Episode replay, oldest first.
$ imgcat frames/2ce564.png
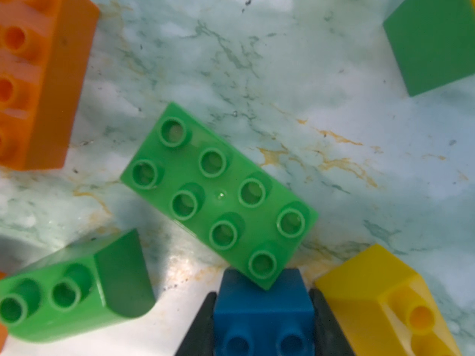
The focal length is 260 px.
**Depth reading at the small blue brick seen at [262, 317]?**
8.0 centimetres.

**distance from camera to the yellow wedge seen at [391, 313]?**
7.9 centimetres.

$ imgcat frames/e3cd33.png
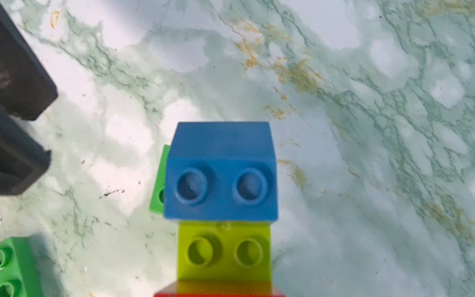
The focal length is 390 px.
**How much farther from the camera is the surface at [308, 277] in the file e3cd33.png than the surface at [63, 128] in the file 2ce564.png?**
12.3 centimetres.

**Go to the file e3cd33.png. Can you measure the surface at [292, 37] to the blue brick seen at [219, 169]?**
17.0 centimetres.

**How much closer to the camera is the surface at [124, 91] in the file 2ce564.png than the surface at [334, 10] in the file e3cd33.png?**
15.4 centimetres.

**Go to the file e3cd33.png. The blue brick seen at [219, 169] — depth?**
10.6 centimetres.

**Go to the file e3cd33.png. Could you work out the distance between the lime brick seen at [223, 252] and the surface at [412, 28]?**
21.9 centimetres.

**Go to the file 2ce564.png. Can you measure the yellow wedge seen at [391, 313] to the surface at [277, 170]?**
5.9 centimetres.

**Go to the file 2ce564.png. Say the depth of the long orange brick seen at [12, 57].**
8.8 centimetres.

